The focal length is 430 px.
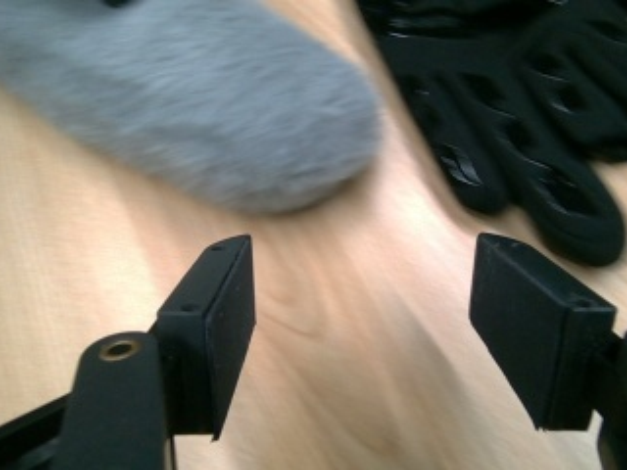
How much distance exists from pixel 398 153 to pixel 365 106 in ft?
0.07

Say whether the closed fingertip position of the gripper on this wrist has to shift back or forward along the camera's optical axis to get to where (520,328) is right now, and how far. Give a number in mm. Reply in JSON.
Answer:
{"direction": "back", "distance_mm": 34}

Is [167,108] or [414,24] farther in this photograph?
[414,24]

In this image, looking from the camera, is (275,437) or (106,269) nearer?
(275,437)

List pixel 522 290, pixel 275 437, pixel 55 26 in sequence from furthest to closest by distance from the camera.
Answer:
pixel 55 26
pixel 275 437
pixel 522 290

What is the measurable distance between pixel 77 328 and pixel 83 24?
0.11m

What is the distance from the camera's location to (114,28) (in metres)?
0.16

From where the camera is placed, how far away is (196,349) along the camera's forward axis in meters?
0.07

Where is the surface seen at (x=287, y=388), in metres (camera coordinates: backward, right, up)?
(-0.121, -0.007, -0.044)

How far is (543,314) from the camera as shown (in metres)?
0.07

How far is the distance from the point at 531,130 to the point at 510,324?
0.269ft

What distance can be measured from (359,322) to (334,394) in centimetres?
2.2

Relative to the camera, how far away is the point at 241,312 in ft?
0.29

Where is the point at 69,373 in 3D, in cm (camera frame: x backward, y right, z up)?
(-12.7, -7.2, -4.1)

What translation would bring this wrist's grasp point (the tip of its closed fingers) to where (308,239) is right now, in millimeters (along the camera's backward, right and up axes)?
(-31, -14, 7)

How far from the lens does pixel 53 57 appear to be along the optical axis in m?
0.16

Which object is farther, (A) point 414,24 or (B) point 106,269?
(A) point 414,24

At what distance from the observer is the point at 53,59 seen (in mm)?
160

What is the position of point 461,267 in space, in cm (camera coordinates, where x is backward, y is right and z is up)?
(-13.4, 4.7, -1.0)

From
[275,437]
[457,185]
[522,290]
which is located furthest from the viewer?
[457,185]

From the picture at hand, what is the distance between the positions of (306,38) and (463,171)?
7.6 centimetres

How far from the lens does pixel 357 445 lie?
0.11 meters

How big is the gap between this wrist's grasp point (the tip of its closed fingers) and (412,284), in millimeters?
29

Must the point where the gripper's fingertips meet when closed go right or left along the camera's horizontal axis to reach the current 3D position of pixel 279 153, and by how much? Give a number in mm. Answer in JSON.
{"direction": "left", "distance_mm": 23}

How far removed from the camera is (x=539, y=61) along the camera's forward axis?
0.486 feet

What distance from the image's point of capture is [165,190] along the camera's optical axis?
0.16 metres

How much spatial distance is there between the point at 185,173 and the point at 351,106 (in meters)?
0.06
